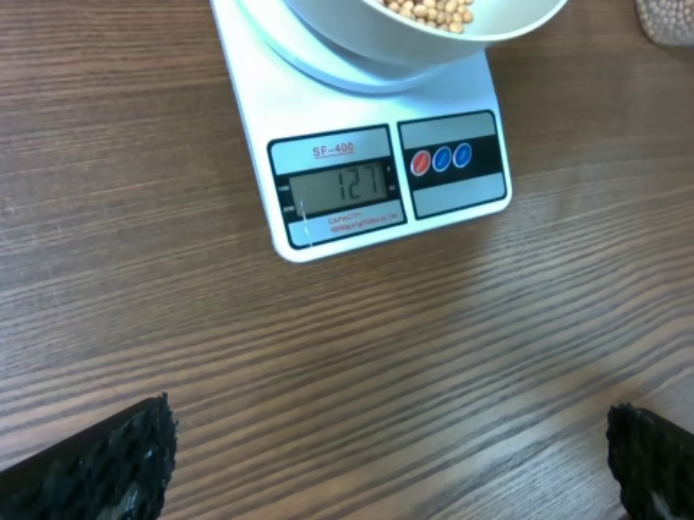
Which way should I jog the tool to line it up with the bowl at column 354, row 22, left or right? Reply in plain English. The bowl at column 354, row 22 lies to the gripper's left.
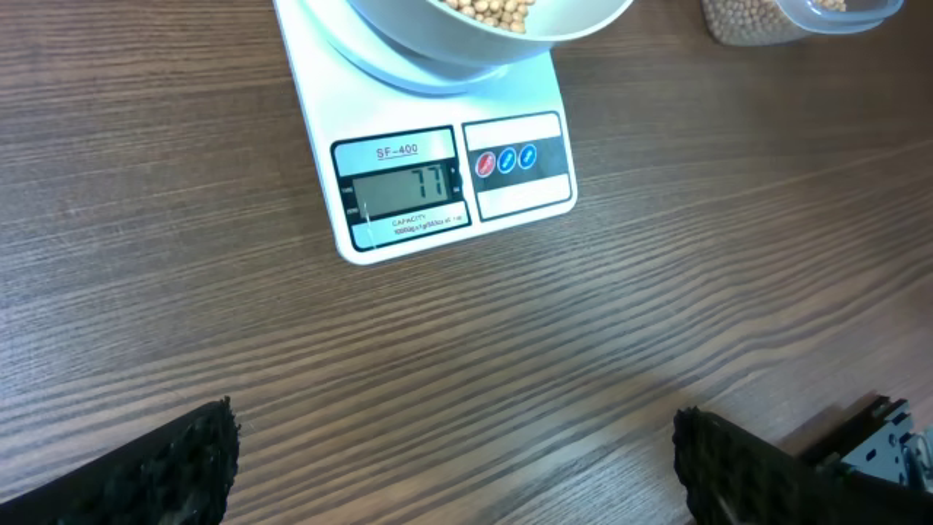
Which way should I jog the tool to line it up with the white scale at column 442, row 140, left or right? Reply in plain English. The white scale at column 442, row 140 lies to the gripper's left.
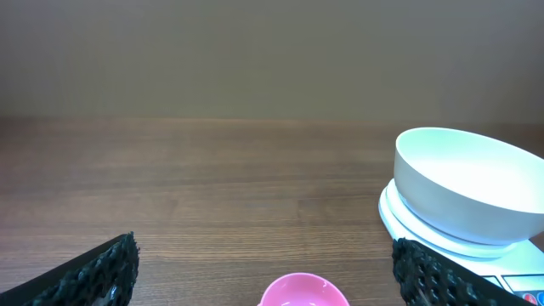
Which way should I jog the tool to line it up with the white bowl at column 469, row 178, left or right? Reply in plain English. The white bowl at column 469, row 178 lies to the gripper's right.
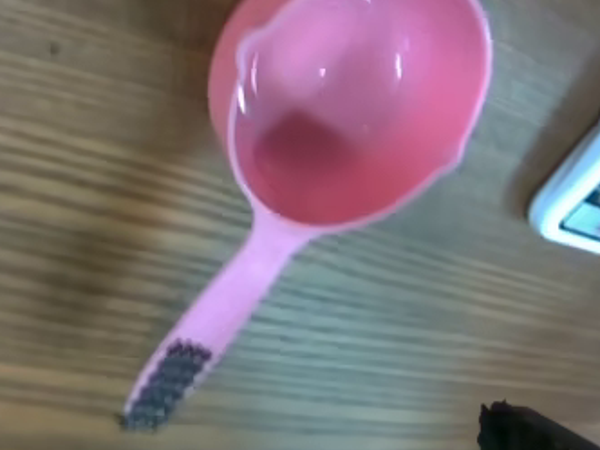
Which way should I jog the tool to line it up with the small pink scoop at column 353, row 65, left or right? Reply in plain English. The small pink scoop at column 353, row 65 lies to the gripper's right.
